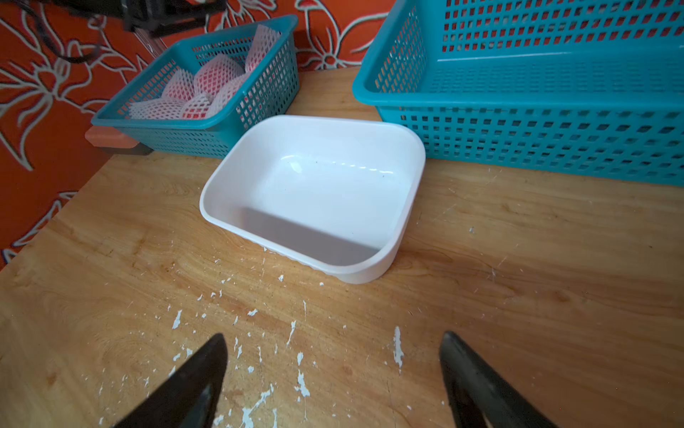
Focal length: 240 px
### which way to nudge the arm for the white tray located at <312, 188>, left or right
left

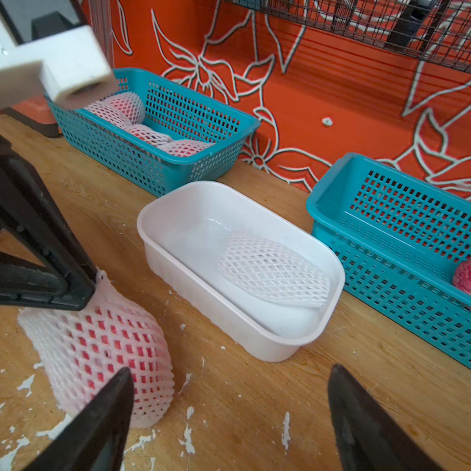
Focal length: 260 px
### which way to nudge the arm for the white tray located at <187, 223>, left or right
left

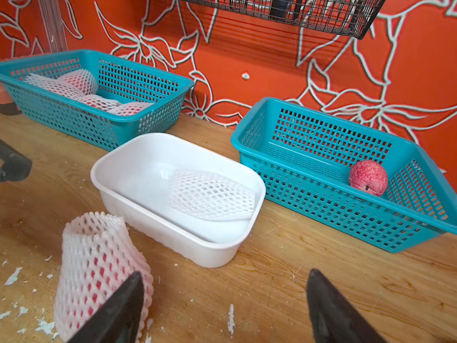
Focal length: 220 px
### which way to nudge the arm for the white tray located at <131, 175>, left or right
left

